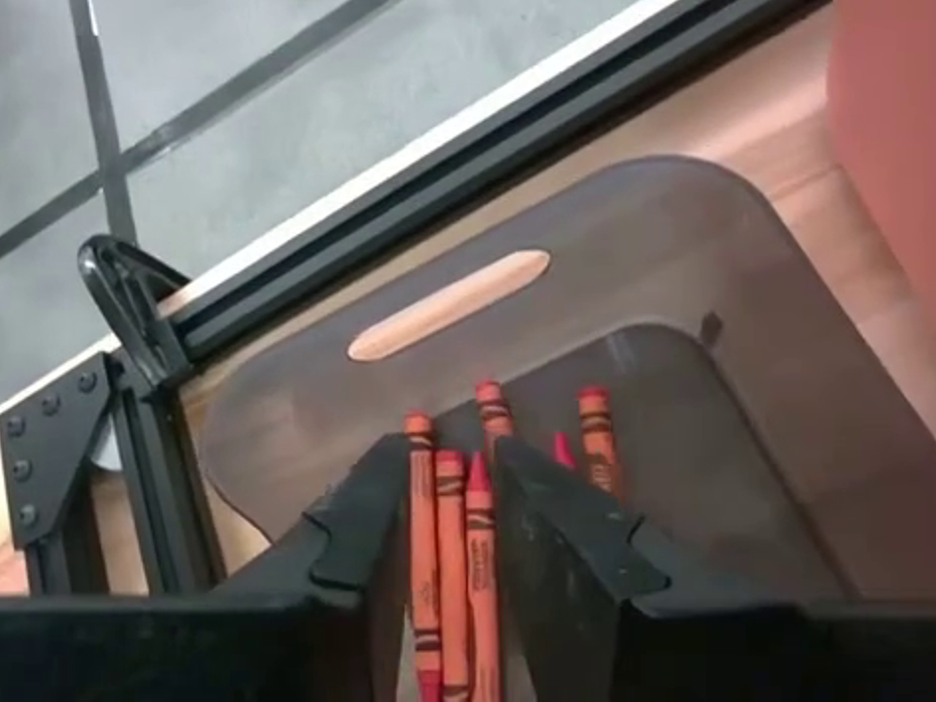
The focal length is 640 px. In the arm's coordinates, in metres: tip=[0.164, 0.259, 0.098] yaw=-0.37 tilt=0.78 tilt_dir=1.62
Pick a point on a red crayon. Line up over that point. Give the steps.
Red crayon: pixel (476, 564)
Where the gripper would land: (551, 517)
Offset right in the picture ≈ -0.022 m
Offset up in the picture ≈ -0.014 m
Picture right, in the arm's axes = (cos(yaw), sin(yaw)) = (cos(-0.37), sin(-0.37)) = (0.932, -0.362)
Picture up, in the arm's axes = (-sin(yaw), cos(yaw)) = (0.362, 0.932)
Move = offset right × picture right + offset up × picture up = -0.022 × (0.932, -0.362) + (-0.014) × (0.362, 0.932) = (-0.026, -0.005) m
Target = tip + move = (0.164, 0.259) + (-0.026, -0.005) = (0.138, 0.254) m
Distance to move = √((-0.026)² + (-0.005)²) = 0.026 m
Lined up before the move (within 0.02 m)? 0.026 ≥ 0.02, so no
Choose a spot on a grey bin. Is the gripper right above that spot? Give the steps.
Grey bin: pixel (746, 385)
Where the gripper would land: (551, 517)
Offset right in the picture ≈ 0.059 m
Offset up in the picture ≈ 0.035 m
Picture right, in the arm's axes = (cos(yaw), sin(yaw)) = (cos(-0.37), sin(-0.37)) = (0.932, -0.362)
Picture up, in the arm's axes = (-sin(yaw), cos(yaw)) = (0.362, 0.932)
Move = offset right × picture right + offset up × picture up = 0.059 × (0.932, -0.362) + 0.035 × (0.362, 0.932) = (0.068, 0.011) m
Target = tip + move = (0.164, 0.259) + (0.068, 0.011) = (0.232, 0.270) m
Distance to move = √(0.068² + 0.011²) = 0.069 m
Lined up (within 0.02 m)? 0.069 ≥ 0.02, so no
